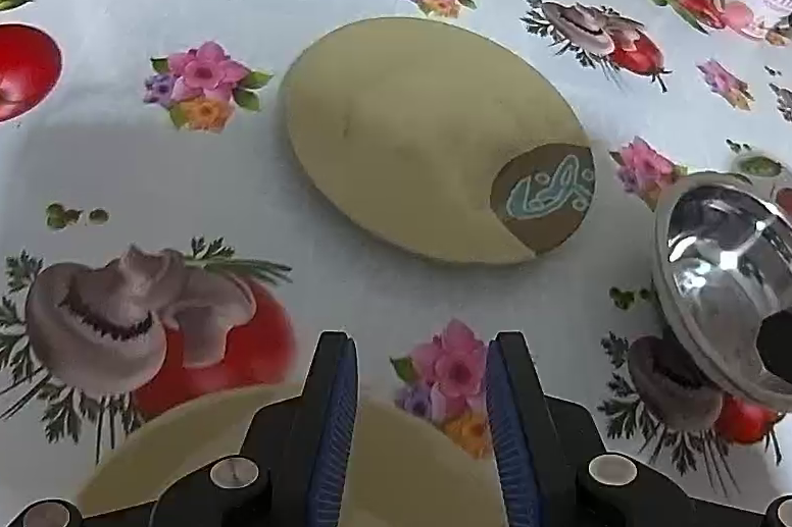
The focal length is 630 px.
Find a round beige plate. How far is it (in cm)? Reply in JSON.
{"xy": [428, 133], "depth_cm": 30.1}
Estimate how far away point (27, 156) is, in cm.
22.5
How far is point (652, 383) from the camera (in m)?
0.26
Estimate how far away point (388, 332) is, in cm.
23.5
